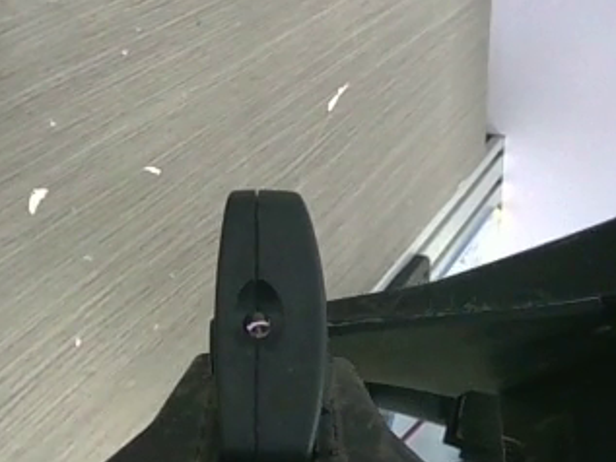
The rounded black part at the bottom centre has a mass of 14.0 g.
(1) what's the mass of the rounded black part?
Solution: 14.0 g
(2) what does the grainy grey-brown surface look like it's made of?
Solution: wood or wood-effect laminate
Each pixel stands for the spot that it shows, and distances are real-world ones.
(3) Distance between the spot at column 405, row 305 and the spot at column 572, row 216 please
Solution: roughly 0.663 m
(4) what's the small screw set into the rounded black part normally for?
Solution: fastening parts together
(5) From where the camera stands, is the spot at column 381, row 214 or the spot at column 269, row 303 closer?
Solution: the spot at column 269, row 303
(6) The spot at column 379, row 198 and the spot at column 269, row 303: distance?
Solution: roughly 0.465 m
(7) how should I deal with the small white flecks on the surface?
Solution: brush or wipe them off gently
